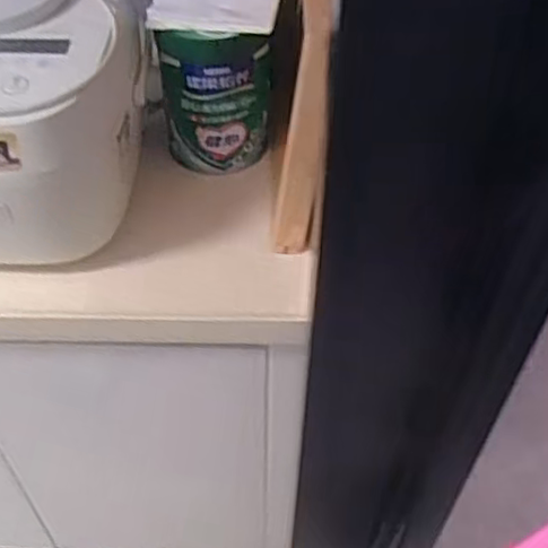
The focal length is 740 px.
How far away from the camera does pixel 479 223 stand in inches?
33.51

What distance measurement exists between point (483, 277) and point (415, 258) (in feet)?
0.316

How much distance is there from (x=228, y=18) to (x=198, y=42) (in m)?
0.040

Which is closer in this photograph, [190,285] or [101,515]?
[190,285]

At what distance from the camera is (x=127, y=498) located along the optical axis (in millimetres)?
1268

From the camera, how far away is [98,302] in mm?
758

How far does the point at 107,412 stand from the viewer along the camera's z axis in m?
1.151

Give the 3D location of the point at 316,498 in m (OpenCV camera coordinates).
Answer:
(0.075, 0.402, 1.328)

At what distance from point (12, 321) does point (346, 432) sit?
716 mm

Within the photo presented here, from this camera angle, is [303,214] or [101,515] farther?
[101,515]

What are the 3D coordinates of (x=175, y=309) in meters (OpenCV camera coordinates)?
(-0.102, 0.036, 0.755)

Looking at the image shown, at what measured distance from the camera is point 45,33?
70.7 cm

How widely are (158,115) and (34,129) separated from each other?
32.3cm

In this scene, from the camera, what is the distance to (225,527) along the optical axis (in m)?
1.302

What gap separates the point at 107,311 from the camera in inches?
29.59

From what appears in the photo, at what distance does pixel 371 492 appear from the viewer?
1.333 meters

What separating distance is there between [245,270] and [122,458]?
56.6 centimetres

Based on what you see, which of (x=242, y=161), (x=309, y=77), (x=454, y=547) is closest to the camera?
(x=309, y=77)

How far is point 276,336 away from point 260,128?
0.875ft

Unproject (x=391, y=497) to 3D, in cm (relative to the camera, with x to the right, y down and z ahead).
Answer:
(20.8, 39.9, 133.8)

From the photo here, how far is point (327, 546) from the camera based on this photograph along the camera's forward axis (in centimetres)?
133.2

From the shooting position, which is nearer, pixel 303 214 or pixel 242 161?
pixel 303 214

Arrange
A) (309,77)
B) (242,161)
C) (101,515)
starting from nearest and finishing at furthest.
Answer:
(309,77) → (242,161) → (101,515)
